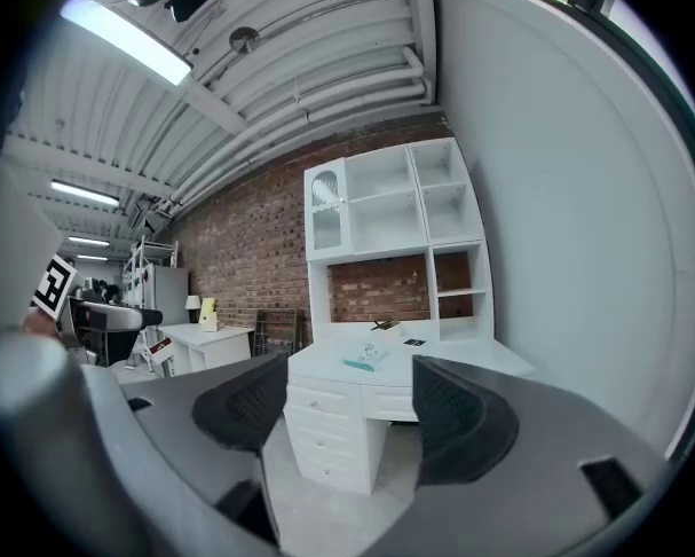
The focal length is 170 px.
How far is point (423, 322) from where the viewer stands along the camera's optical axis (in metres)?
1.026

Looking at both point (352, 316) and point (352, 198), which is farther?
point (352, 316)

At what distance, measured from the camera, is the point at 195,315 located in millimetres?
1934

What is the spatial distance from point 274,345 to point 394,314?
112.9cm

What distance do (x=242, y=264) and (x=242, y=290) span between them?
280 millimetres

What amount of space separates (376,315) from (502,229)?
3.138 ft

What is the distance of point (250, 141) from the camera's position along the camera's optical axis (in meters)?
1.363

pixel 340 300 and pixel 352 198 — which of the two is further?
pixel 340 300

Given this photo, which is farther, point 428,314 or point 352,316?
point 352,316

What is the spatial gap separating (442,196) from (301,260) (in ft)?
3.776

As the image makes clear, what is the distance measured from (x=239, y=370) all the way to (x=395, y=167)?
1.342 metres

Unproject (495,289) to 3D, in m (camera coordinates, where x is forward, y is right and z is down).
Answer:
(0.882, 0.911, 0.071)

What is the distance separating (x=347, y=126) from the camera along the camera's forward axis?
1325 mm

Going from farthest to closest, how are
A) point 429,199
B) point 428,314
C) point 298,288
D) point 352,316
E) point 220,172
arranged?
point 220,172 → point 298,288 → point 352,316 → point 428,314 → point 429,199

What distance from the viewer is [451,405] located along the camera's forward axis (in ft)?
0.180

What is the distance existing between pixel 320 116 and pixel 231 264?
1.726 m

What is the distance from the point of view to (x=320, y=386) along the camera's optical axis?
1.998 feet

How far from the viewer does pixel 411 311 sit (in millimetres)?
1147

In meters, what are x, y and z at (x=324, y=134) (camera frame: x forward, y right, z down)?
(1.397, -0.225, -1.406)

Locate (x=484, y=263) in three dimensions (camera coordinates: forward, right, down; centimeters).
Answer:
(73.3, 68.6, -7.4)

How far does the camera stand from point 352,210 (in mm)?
1021

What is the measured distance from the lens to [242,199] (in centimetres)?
174.2

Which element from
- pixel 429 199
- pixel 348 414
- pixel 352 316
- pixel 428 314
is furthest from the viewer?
pixel 352 316
